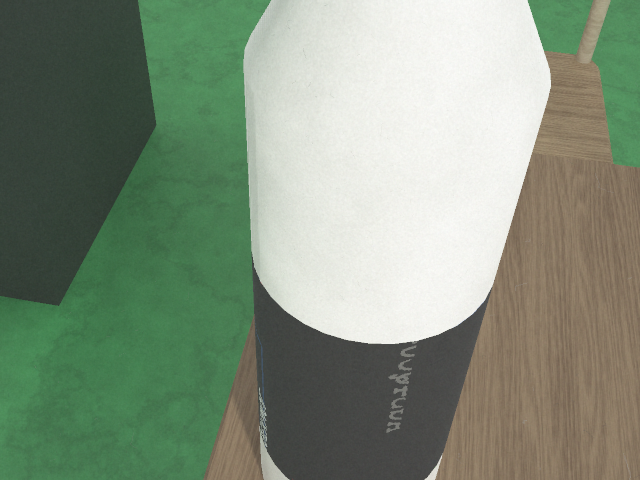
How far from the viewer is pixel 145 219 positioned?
1748 millimetres

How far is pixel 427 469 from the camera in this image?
333 mm

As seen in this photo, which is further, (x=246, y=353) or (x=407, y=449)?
(x=246, y=353)

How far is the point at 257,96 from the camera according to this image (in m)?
0.208

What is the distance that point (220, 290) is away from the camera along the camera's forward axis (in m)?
1.611

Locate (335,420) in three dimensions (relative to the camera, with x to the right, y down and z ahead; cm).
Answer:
(0.6, 6.6, 28.5)

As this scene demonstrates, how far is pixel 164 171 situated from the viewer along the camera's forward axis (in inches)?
73.38

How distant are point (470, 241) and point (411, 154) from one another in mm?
43

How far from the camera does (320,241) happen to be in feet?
0.728

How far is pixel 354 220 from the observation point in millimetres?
211

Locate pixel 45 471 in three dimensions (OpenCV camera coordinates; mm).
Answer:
(-468, 395, 1319)

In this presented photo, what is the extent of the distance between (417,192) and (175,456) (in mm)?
1241

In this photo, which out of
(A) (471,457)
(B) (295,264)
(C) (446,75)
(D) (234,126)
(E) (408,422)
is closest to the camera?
(C) (446,75)

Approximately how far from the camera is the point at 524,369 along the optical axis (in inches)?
16.96

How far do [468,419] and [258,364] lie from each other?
148 millimetres

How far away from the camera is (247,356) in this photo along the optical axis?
0.431m

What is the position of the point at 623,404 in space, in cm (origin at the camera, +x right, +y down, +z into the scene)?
(16.4, 8.9, 41.7)

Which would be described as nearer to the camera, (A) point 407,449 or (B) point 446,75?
(B) point 446,75

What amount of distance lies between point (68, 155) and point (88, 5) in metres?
0.290

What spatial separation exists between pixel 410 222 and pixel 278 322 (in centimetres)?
7.6

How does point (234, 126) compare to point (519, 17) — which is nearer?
point (519, 17)

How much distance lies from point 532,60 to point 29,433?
4.440ft

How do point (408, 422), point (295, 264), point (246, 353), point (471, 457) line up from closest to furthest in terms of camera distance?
1. point (295, 264)
2. point (408, 422)
3. point (471, 457)
4. point (246, 353)
